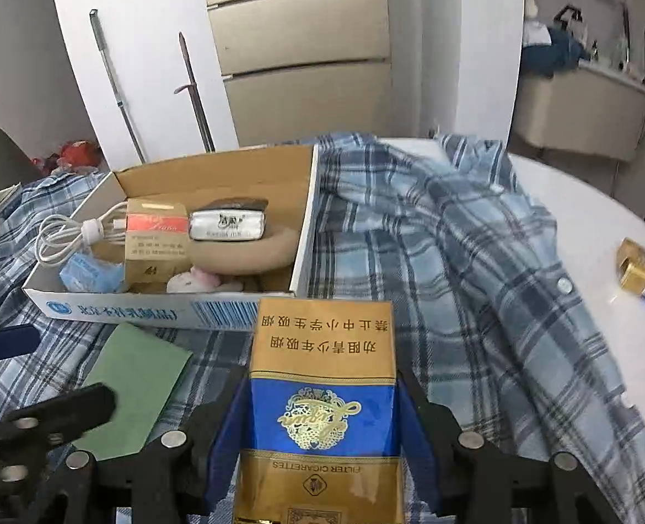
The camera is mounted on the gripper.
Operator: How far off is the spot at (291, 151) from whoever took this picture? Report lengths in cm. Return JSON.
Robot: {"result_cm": 31}
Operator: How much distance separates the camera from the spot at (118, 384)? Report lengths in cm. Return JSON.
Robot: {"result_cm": 16}
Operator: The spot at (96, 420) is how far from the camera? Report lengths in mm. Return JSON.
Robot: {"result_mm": 105}
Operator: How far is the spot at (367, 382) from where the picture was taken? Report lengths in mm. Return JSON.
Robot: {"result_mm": 106}
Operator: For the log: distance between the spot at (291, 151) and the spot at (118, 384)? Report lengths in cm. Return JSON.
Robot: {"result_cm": 25}
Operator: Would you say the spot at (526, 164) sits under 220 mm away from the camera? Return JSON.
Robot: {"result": false}
